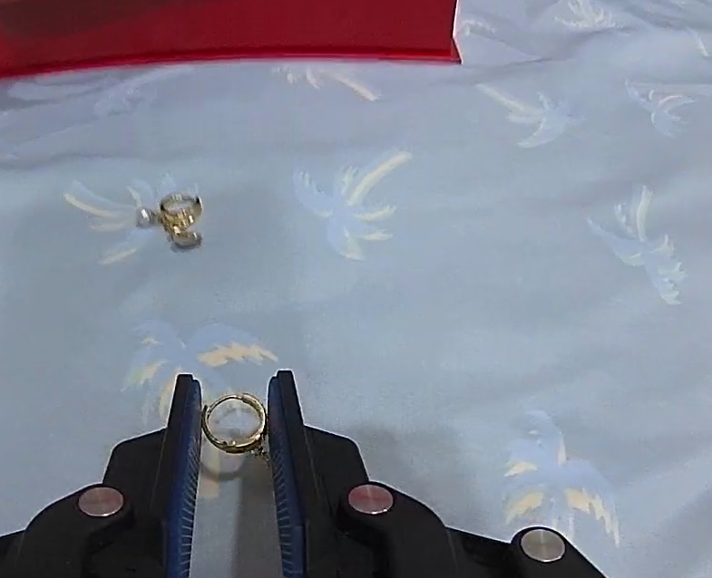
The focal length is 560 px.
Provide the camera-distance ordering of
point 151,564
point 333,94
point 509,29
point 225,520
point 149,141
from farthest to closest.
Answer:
point 509,29 → point 333,94 → point 149,141 → point 225,520 → point 151,564

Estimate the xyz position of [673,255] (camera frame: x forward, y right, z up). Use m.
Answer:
(0.183, 0.118, 0.010)

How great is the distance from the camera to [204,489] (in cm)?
12.8

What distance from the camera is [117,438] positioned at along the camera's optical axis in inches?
5.27

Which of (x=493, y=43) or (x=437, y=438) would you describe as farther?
(x=493, y=43)

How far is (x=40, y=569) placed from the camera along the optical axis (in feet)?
0.185

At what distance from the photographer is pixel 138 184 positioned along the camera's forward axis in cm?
19.4

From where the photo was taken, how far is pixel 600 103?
237 millimetres

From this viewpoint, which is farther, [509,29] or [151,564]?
[509,29]

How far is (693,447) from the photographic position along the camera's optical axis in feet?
0.453

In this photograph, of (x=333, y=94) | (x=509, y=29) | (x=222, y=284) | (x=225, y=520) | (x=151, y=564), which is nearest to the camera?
(x=151, y=564)

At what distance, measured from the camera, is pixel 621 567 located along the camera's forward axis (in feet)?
0.388

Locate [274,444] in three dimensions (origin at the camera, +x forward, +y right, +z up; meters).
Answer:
(0.101, -0.014, -0.029)

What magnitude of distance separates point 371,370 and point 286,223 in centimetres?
6.1

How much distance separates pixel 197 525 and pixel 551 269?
0.424ft

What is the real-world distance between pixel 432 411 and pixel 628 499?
60 mm

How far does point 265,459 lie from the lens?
5.28 inches

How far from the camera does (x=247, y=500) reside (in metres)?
0.127

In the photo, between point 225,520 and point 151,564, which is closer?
point 151,564

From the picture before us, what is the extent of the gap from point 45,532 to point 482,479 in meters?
0.103

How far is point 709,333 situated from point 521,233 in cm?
7.6

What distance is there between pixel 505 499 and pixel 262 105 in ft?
0.589

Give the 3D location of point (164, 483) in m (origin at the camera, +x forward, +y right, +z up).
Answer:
(0.080, -0.028, -0.030)
